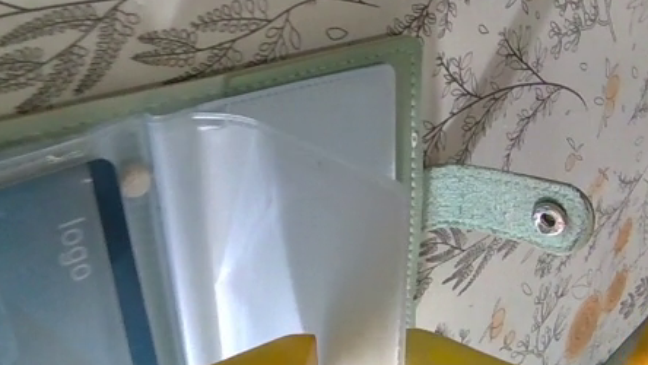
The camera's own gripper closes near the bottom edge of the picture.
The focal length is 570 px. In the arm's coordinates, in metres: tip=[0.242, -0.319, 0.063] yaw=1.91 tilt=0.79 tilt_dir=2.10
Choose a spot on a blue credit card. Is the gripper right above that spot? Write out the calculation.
Blue credit card: pixel (12, 332)
Spot straight below the gripper: (222, 272)
Offset right in the image ≈ -0.041 m
Offset up in the image ≈ 0.006 m (measured parallel to the ground, though from here the point appears below the landing spot)
Image right, in the arm's axes = (cos(yaw), sin(yaw)) = (cos(1.91), sin(1.91)) = (-0.333, 0.943)
Image up, in the arm's axes = (-sin(yaw), cos(yaw)) = (-0.943, -0.333)
Move = offset right × image right + offset up × image up = -0.041 × (-0.333, 0.943) + 0.006 × (-0.943, -0.333) = (0.008, -0.041) m
New position = tip + move = (0.242, -0.319) + (0.008, -0.041) = (0.250, -0.360) m
Distance to move = √(0.008² + (-0.041)²) = 0.042 m
Lined up (within 0.02 m)? 0.042 ≥ 0.02, so no
